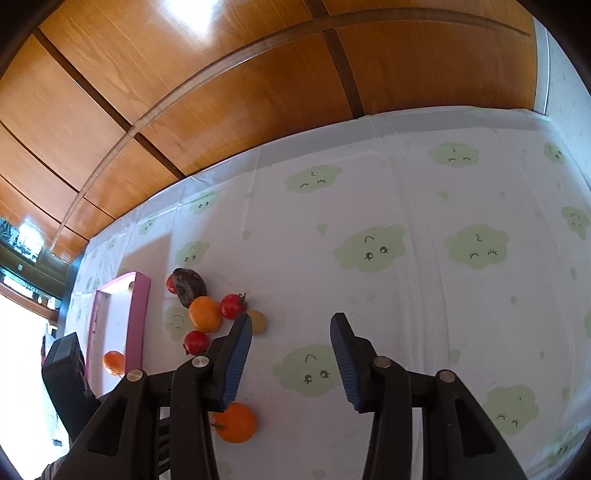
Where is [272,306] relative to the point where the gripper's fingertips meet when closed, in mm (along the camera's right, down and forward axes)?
(-19, 10, 83)

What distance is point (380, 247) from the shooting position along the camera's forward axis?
19.3 cm

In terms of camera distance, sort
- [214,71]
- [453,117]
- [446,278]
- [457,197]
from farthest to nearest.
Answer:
[214,71] > [453,117] > [457,197] > [446,278]

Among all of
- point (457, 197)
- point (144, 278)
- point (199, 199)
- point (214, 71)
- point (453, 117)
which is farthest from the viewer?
point (199, 199)

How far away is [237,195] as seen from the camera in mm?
306

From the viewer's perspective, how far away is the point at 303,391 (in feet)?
0.541

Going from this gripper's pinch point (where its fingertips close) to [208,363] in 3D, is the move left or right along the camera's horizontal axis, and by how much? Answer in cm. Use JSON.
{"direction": "left", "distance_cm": 3.4}

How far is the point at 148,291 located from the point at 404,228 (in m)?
0.356

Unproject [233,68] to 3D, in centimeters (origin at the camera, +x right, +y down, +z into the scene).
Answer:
(-8.2, -27.1, 23.5)

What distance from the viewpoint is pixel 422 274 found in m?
0.167

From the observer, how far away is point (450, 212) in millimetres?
176

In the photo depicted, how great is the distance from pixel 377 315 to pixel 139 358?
31.1 cm

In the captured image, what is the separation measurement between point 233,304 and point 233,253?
0.074 m

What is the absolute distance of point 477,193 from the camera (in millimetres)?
168

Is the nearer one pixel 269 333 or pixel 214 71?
pixel 269 333

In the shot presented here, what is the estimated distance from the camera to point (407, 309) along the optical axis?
16.2 centimetres

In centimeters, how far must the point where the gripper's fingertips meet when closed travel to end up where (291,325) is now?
7.1

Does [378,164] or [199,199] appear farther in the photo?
[199,199]

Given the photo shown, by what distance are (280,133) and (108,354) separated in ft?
1.469

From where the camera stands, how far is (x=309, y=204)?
0.812 ft

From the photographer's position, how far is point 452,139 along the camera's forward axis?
0.203 meters

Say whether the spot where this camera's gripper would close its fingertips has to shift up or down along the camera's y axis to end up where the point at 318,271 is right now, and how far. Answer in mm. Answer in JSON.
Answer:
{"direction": "up", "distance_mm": 24}

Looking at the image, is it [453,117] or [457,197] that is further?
[453,117]

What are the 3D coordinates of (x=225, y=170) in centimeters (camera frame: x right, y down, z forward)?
(-11.1, -14.6, 35.2)

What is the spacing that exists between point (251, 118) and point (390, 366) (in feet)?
1.240

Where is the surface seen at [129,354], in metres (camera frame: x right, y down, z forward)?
(-0.221, 0.133, 0.232)

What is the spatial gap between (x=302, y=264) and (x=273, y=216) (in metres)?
0.077
